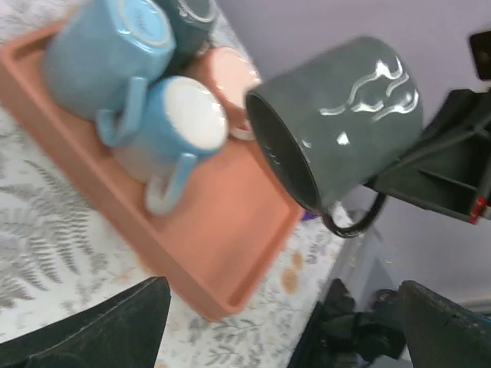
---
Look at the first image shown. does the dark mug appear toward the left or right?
right
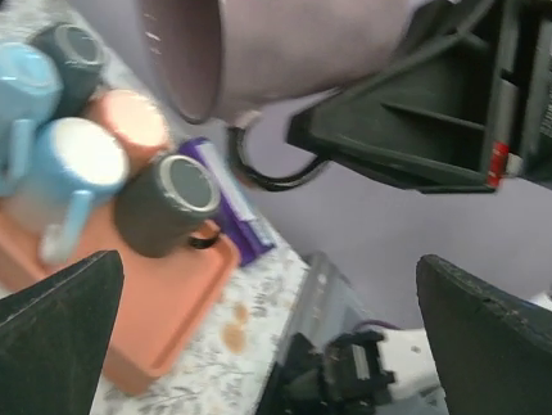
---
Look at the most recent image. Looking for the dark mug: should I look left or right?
left
